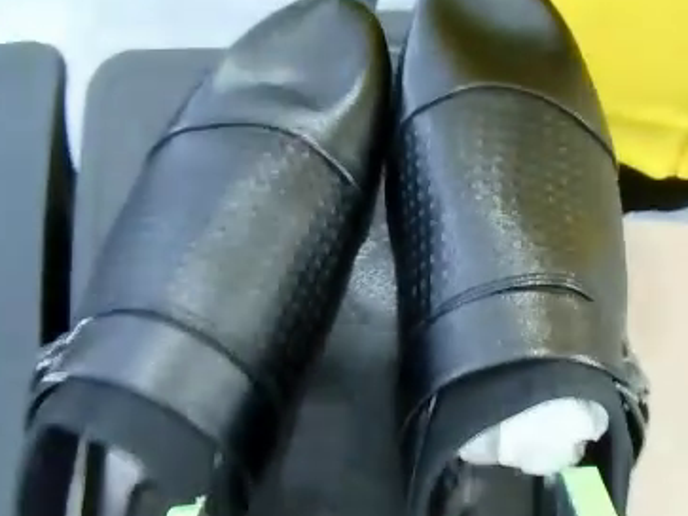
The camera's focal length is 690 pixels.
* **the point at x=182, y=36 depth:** 1.48 m.
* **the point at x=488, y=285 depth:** 0.19 m.
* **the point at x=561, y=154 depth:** 0.21 m.
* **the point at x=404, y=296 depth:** 0.21 m.
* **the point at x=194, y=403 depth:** 0.18 m.
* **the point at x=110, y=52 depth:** 1.48 m.
